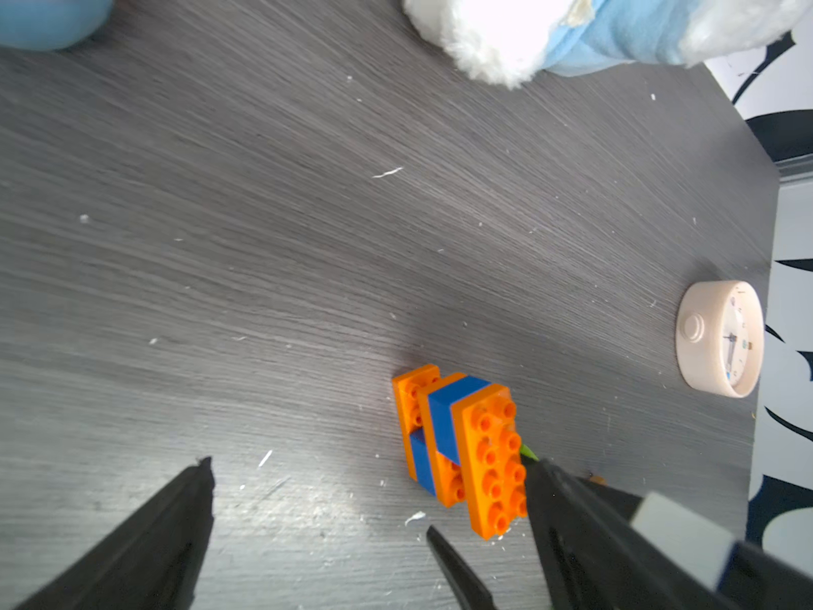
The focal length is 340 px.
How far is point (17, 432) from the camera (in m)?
0.139
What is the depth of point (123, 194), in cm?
15.6
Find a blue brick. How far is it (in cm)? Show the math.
Position in the image: (418, 446)
Opposite edges: (415, 429), (427, 490)
Size in the image = sqrt((427 - 415)^2 + (490 - 429)^2) = 62 px
Actual size ≈ 3.6 cm
Distance from the camera = focal length * actual size / size in the image = 340 * 3.6 / 62 = 19.7 cm
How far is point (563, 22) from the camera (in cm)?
18.4
